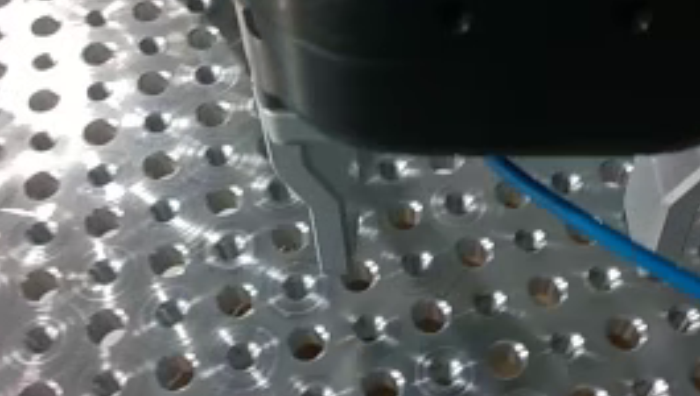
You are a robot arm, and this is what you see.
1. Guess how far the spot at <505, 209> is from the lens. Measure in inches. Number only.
7.8
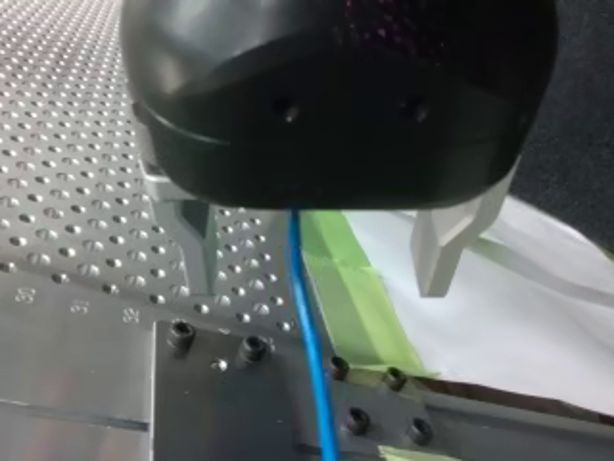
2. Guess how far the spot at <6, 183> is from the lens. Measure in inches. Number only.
10.9
